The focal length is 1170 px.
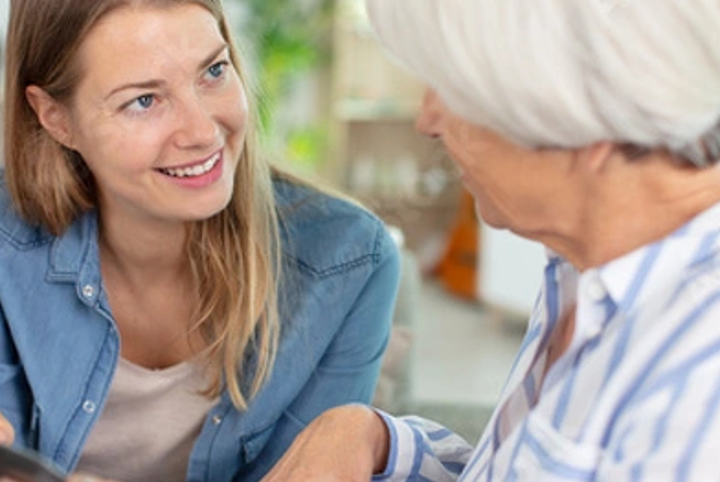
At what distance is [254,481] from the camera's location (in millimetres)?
1471

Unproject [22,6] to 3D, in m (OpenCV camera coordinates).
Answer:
(-0.40, -0.28, 1.40)

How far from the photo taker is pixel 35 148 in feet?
4.86

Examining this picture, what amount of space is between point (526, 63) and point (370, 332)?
74 cm

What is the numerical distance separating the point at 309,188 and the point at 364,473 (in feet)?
1.74

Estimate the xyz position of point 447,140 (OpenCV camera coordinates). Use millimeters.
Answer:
(66, -76, 890)

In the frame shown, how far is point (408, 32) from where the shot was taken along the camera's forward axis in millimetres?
822

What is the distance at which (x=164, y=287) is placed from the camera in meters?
1.51

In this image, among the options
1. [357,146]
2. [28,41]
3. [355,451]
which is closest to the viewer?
[355,451]

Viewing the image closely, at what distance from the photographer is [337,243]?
1.44 metres

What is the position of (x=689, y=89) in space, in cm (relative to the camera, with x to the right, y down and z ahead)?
(22, -10, 77)

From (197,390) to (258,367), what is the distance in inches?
3.4

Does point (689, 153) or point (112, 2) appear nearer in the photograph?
point (689, 153)

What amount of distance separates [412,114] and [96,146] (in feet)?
16.4

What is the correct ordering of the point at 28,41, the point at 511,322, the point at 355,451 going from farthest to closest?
the point at 511,322, the point at 28,41, the point at 355,451

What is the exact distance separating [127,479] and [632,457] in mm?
870

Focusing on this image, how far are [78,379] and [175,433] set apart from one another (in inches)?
5.5

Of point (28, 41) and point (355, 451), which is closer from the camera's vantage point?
point (355, 451)

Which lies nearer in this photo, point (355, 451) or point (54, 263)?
point (355, 451)

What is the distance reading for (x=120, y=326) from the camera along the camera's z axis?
148 cm

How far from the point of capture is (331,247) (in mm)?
1443

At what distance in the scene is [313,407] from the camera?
57.4 inches

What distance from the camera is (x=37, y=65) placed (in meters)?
1.41
